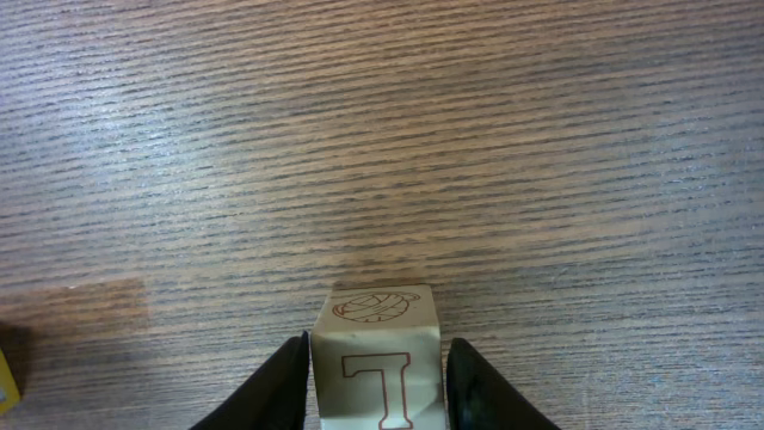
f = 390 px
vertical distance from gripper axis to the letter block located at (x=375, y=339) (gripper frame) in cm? up 1.0 cm
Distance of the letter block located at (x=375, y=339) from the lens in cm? 8.6 cm
